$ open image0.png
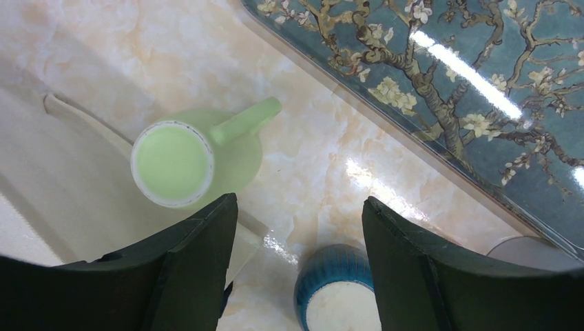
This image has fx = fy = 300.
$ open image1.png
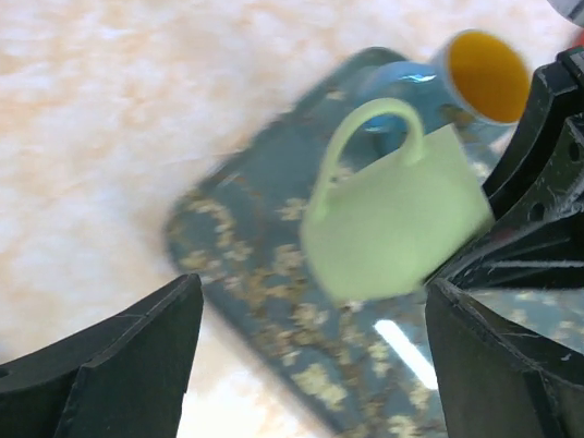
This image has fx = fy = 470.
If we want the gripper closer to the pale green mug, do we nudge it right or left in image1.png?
Right.
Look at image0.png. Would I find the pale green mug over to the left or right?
Left.
